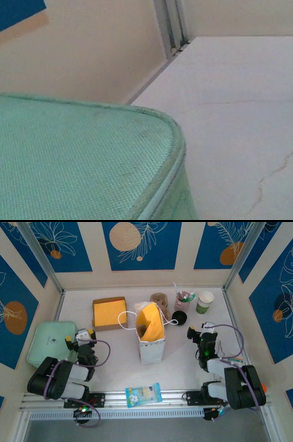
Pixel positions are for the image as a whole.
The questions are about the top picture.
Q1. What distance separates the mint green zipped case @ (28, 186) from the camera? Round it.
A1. 20 cm or so.

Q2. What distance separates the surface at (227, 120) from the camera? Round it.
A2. 35 cm or so.

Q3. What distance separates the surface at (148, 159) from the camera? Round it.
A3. 19 cm or so.

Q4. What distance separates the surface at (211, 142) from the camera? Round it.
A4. 33 cm or so.

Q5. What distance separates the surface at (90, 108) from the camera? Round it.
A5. 25 cm or so.

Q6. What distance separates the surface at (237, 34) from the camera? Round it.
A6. 56 cm or so.

